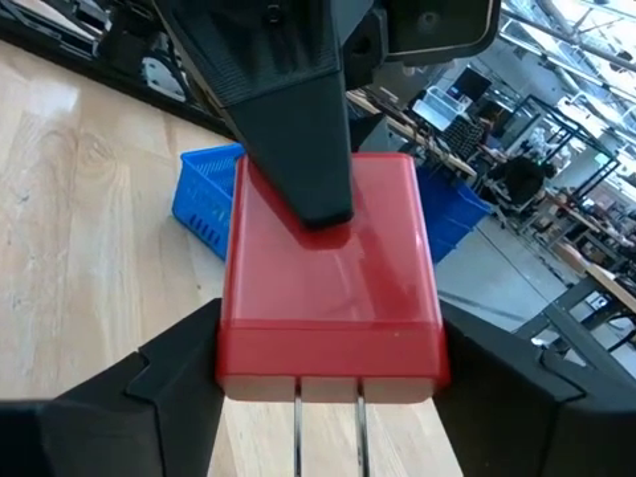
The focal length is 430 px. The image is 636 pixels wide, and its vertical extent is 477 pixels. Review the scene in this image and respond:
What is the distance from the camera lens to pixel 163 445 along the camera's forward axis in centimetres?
6.0

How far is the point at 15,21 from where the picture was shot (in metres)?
0.410

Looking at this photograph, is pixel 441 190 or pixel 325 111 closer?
pixel 325 111

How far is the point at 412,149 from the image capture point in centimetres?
310.2

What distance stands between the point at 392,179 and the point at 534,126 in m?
5.960

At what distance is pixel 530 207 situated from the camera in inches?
219.04

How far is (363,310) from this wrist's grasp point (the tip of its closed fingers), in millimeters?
26

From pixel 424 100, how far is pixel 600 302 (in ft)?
5.358

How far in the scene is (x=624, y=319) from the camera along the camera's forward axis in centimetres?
281.8

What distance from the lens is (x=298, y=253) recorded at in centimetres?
9.1

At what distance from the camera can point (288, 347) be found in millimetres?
81

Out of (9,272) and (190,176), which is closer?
(9,272)

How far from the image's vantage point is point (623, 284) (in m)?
2.374

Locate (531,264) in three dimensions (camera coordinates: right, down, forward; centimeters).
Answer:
(250.2, 30.6, 526.7)

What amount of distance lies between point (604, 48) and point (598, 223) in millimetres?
1895

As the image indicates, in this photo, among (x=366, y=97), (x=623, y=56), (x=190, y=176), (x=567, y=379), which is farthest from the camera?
(x=623, y=56)

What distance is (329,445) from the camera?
11.10 inches

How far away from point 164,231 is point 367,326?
295 millimetres

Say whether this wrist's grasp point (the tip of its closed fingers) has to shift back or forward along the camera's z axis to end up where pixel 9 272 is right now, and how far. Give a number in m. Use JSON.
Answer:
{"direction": "forward", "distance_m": 0.118}

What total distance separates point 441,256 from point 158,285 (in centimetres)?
354.7

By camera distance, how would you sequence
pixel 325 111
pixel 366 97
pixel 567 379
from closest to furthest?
pixel 567 379
pixel 325 111
pixel 366 97

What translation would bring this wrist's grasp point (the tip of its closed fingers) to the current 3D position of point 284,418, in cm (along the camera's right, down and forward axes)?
(-2.3, 9.8, 16.6)

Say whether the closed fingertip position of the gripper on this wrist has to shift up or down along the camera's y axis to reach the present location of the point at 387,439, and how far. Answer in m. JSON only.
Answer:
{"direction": "down", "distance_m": 0.130}

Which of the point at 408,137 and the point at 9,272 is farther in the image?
the point at 408,137

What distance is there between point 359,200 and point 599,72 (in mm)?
6014

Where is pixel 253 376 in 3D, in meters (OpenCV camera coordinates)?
(-0.012, 0.026, 0.080)

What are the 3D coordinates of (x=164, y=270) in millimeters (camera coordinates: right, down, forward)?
(-114, 24, 308)
